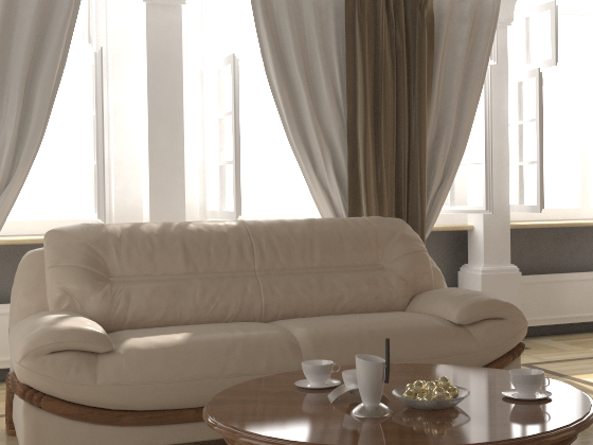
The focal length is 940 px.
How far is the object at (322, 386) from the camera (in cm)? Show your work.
Endpoints: (294, 383), (342, 383)
Actual span ≈ 15.4 cm
Span in the image = 342 - 294 = 48 px
Depth = focal length · actual span / span in the image = 940 · 15.4 / 48 = 301.6 cm
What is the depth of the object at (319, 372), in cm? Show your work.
Endpoints: (302, 367), (337, 367)
Actual span ≈ 11.5 cm
Span in the image = 337 - 302 = 35 px
Depth = focal length · actual span / span in the image = 940 · 11.5 / 35 = 308.9 cm
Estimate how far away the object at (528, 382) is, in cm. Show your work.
Endpoints: (511, 382), (547, 382)
Actual span ≈ 11.0 cm
Span in the image = 547 - 511 = 36 px
Depth = focal length · actual span / span in the image = 940 · 11.0 / 36 = 287.2 cm
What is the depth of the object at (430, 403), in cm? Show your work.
Endpoints: (391, 394), (469, 393)
Actual span ≈ 22.6 cm
Span in the image = √((469 - 391)² + (394 - 393)²) = 78 px
Depth = focal length · actual span / span in the image = 940 · 22.6 / 78 = 272.4 cm
